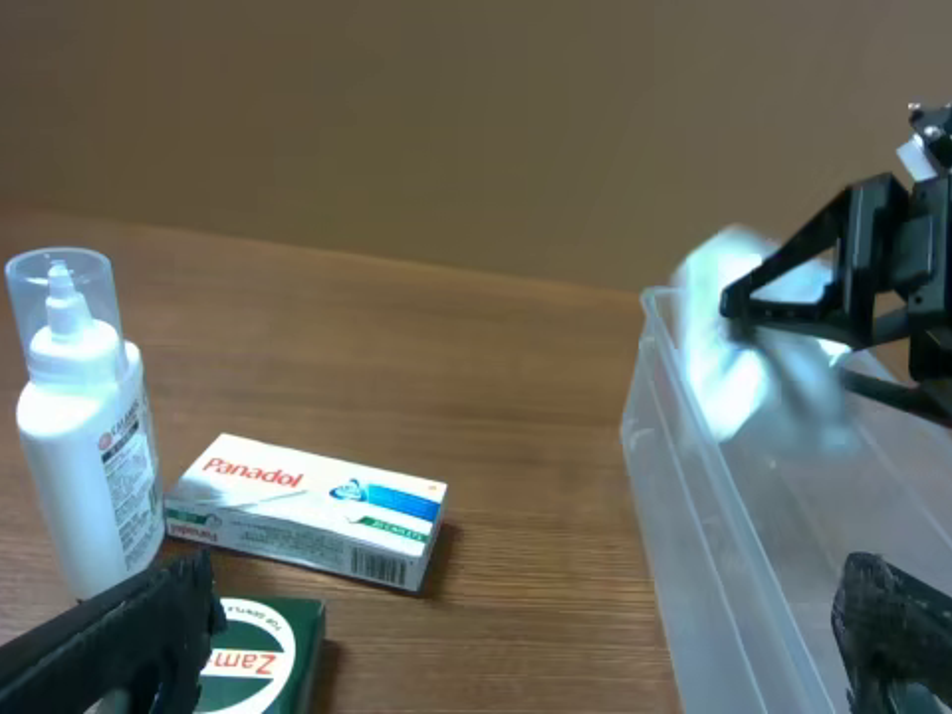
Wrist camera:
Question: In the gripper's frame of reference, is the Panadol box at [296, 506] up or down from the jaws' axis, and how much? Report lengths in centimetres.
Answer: down: 11.4

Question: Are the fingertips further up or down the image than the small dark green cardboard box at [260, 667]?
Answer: Up

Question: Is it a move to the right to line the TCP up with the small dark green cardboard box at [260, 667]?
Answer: Nope

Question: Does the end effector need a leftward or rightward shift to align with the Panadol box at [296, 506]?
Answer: left

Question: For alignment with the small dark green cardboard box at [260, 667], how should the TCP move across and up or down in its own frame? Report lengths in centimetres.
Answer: left: 9.3, then down: 12.3

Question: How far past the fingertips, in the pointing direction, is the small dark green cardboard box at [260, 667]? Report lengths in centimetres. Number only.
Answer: 8.2

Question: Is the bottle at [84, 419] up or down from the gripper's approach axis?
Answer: down

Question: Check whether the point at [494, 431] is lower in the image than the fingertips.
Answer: Nope

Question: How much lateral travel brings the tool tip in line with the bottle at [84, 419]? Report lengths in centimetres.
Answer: left: 15.4

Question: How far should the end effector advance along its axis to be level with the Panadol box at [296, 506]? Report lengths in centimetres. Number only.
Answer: 15.8

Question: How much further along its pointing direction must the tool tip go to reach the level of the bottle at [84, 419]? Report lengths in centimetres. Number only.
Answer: 11.8

